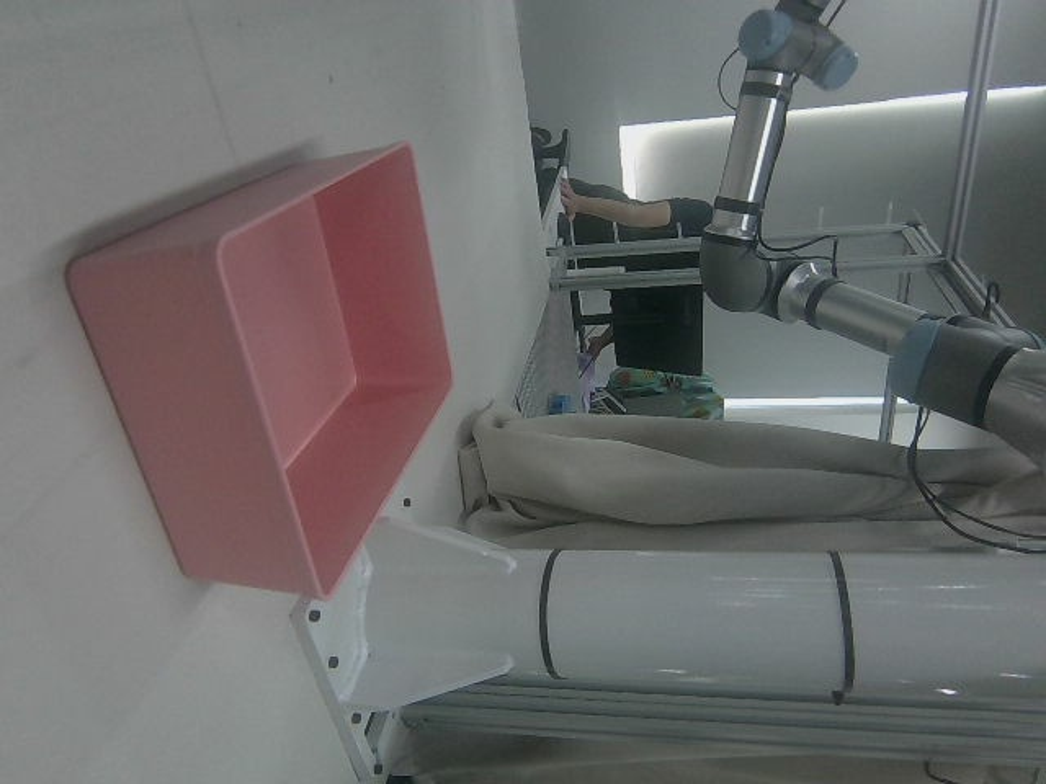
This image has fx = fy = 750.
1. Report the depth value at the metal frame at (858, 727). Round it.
78 cm
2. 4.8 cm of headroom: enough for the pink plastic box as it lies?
No
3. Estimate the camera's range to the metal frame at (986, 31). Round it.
140 cm
